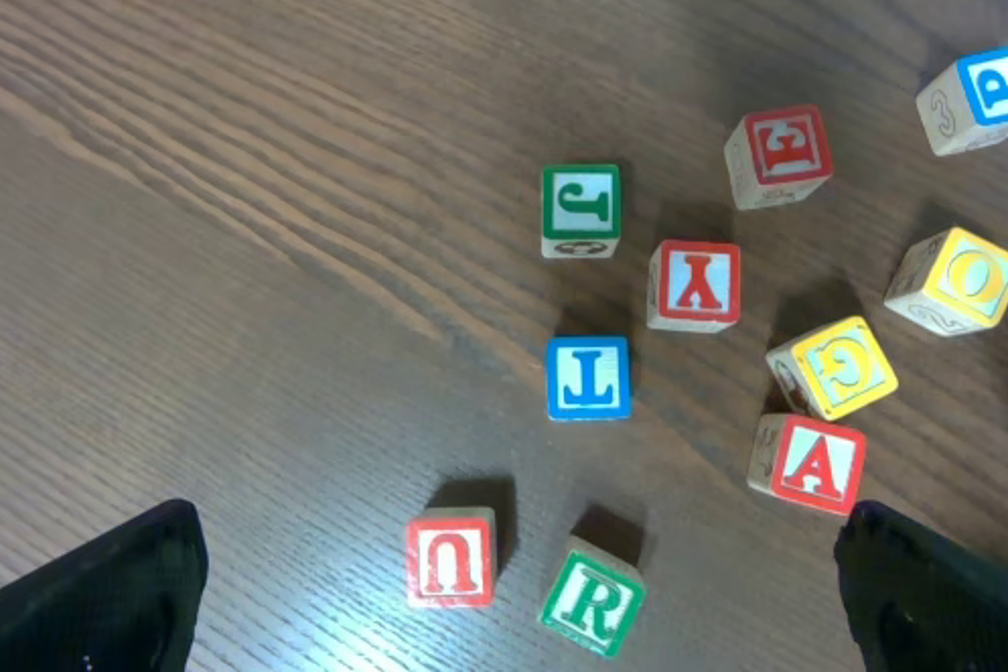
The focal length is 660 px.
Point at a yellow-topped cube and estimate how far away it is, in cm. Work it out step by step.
Location: (832, 370)
Opposite edges: (786, 394), (878, 348)
Span in pixels = sqrt((878 - 786)^2 + (394 - 348)^2) = 103 px
Actual span ≈ 3.7 cm
Distance = focal length * actual span / span in pixels = 660 * 3.7 / 103 = 23.7 cm
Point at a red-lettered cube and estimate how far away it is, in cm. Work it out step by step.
Location: (451, 532)
Opposite edges: (406, 558), (495, 558)
Span in pixels = 495 - 406 = 89 px
Actual span ≈ 3.2 cm
Distance = focal length * actual span / span in pixels = 660 * 3.2 / 89 = 23.7 cm
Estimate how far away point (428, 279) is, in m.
0.282
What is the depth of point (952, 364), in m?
0.266
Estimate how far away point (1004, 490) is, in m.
0.258
